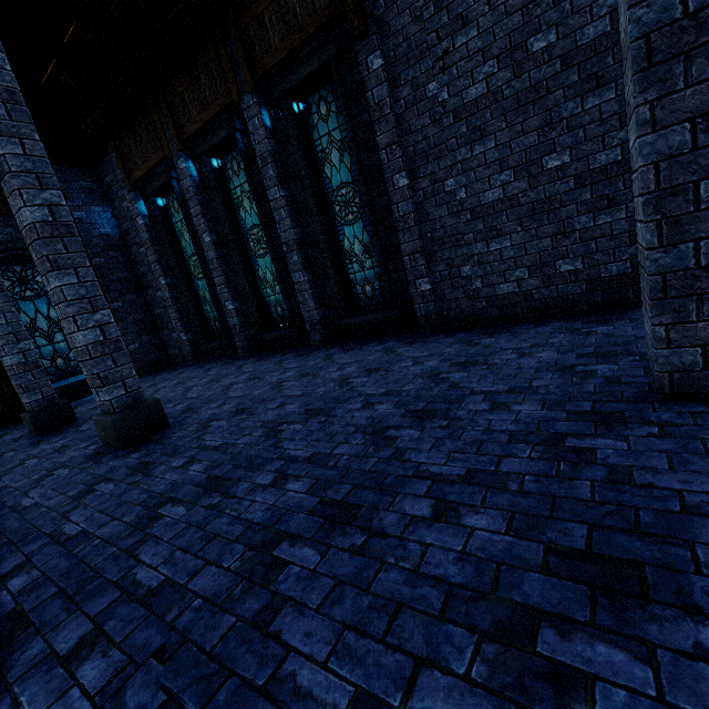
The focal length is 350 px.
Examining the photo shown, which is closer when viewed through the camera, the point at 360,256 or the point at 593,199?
the point at 593,199

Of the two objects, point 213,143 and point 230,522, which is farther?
point 213,143

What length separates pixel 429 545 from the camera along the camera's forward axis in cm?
196

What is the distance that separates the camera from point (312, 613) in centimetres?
175

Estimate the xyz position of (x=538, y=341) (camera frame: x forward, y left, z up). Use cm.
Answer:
(489, -255, 18)

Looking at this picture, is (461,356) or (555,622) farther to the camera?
(461,356)

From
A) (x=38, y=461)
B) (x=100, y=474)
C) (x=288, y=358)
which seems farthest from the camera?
(x=288, y=358)

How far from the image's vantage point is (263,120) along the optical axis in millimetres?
7754

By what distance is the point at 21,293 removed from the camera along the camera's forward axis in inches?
411

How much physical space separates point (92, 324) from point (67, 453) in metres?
2.30

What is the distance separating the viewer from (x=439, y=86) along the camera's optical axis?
5.75 meters

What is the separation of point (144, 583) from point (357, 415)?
235cm

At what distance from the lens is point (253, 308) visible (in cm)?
1004

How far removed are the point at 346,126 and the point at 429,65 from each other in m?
1.80

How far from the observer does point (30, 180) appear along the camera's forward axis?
14.7 feet

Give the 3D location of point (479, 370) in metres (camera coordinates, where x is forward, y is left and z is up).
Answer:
(4.41, -1.55, -0.20)

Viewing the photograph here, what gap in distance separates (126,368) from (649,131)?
20.4ft

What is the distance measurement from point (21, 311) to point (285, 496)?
39.9 ft

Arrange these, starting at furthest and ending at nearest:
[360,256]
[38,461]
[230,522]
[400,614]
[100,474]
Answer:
[360,256] → [38,461] → [100,474] → [230,522] → [400,614]

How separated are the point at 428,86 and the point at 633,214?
3.73 metres

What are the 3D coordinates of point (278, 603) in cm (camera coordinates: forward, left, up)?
(185, 40, -130)

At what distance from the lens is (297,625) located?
67.1 inches

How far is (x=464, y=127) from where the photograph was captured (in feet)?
18.8
